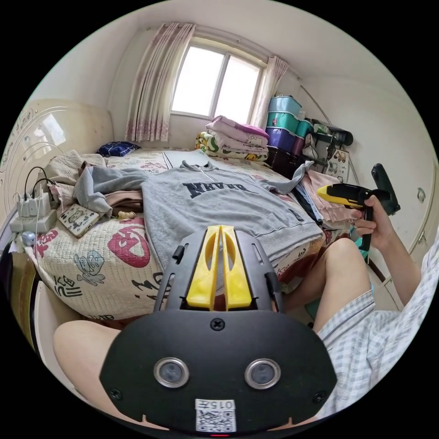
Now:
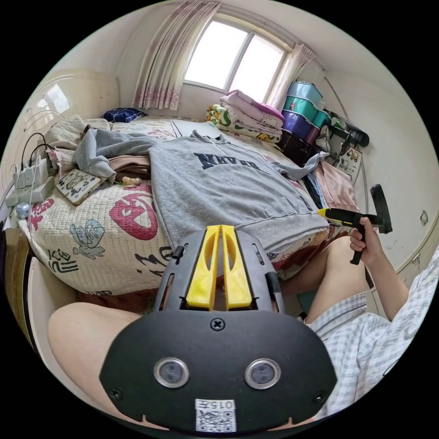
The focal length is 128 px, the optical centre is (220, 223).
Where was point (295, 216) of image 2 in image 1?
[283, 230]
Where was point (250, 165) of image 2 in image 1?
[238, 187]
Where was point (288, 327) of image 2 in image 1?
on the gripper
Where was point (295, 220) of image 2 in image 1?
[283, 234]
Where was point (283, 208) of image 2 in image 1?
[271, 224]
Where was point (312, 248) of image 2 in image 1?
[311, 258]
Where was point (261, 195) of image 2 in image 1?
[248, 216]
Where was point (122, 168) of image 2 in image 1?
[117, 203]
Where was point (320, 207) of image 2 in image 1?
[312, 215]
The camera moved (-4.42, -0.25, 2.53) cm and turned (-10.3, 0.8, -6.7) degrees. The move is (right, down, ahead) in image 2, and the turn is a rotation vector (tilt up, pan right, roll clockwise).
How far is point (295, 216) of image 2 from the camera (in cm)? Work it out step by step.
Match in image 1: (283, 230)
Lens distortion: too large to triangulate
Depth ≈ 43.3 cm
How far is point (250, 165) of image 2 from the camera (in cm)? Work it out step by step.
Match in image 1: (238, 187)
Lens distortion: too large to triangulate
Depth ≈ 67.7 cm
